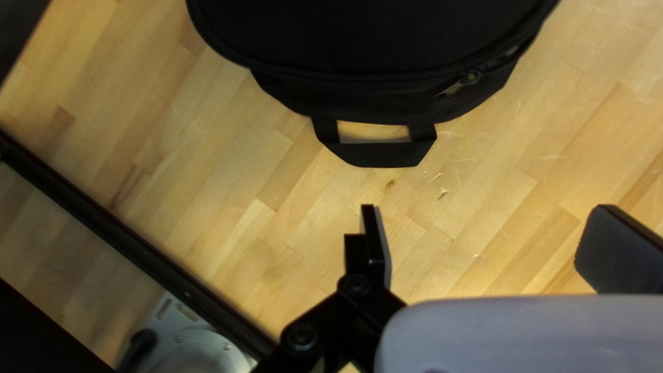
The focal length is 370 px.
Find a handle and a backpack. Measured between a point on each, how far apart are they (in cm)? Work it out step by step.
Handle: at (377, 156), depth ≈ 37.4 cm
Backpack: at (366, 42), depth ≈ 25.2 cm
Difference across the image ≈ 7.0 cm
Depth difference = 37.4 - 25.2 = 12.2 cm
Distance = sqrt(difference across the image^2 + depth difference^2) = sqrt(7.0^2 + 12.2^2) = 14.1 cm
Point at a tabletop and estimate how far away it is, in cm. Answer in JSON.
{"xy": [228, 173], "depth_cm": 39.8}
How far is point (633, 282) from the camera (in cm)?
12.3
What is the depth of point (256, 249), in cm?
40.0
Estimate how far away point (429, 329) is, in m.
0.075
